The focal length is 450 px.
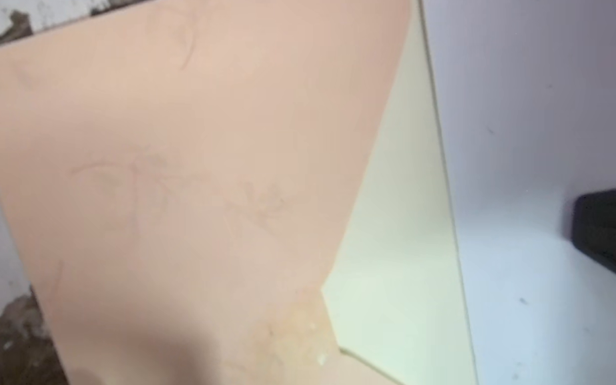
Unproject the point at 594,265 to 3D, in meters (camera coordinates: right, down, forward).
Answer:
(0.079, 0.019, 0.163)

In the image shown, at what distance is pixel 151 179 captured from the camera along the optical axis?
0.293 ft

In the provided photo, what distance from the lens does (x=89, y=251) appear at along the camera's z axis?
0.084 m

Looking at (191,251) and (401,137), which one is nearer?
(191,251)

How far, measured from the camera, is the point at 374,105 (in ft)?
0.395

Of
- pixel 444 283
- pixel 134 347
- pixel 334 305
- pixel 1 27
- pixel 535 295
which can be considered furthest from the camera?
pixel 535 295

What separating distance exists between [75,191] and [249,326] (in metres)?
0.051

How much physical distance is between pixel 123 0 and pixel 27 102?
0.027 metres

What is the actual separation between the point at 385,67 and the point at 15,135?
89 mm

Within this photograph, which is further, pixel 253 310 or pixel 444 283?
pixel 444 283

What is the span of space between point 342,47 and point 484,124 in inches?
2.00

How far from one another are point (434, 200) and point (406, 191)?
1.0 cm

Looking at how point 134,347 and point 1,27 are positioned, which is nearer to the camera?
point 1,27

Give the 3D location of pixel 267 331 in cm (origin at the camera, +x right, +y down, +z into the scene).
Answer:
(-1.1, 3.1, 11.1)

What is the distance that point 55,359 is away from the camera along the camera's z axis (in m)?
0.083

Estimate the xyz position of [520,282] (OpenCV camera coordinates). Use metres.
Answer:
(0.059, 0.025, 0.160)

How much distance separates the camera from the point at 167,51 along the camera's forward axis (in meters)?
0.088

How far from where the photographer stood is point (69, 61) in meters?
0.077

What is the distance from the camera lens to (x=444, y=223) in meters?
0.140

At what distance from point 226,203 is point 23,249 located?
0.144ft

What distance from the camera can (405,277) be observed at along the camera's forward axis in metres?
0.134

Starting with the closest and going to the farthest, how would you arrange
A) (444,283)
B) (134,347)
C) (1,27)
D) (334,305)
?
(1,27) → (134,347) → (334,305) → (444,283)

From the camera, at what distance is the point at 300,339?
11.7 centimetres
